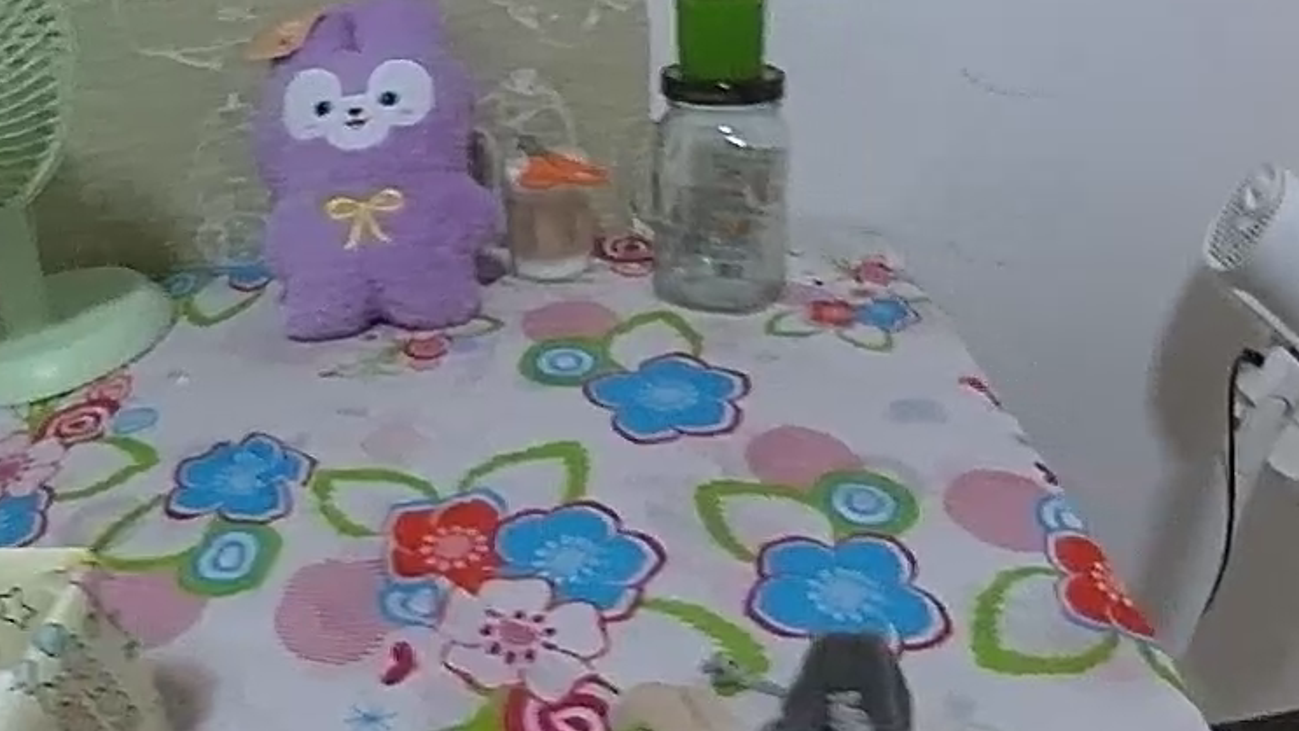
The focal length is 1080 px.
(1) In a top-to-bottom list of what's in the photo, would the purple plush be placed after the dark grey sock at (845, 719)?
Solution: no
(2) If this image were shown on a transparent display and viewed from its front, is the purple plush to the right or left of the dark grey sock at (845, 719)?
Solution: left
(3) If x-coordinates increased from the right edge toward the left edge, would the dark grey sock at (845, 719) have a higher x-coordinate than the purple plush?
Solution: no
